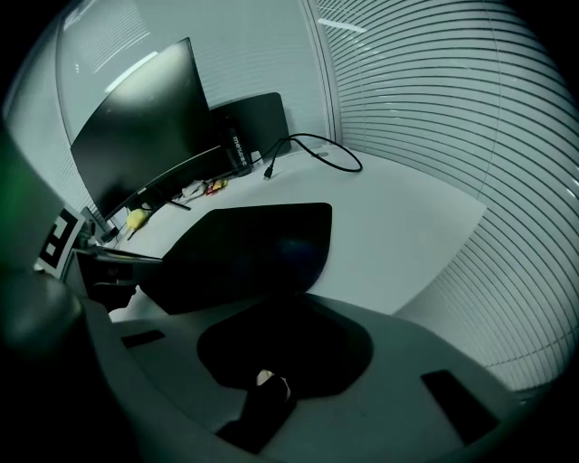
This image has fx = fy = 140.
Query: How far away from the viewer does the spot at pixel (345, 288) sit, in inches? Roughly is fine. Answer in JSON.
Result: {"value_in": 4}
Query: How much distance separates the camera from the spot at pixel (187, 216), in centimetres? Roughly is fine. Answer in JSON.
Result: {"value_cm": 29}
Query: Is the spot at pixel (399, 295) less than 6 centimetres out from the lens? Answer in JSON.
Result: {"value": false}
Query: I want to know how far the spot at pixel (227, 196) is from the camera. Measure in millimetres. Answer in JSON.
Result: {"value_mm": 320}
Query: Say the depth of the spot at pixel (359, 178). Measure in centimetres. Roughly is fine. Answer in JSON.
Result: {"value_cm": 26}
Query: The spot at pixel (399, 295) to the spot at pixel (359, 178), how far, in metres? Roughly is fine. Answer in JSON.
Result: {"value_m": 0.24}
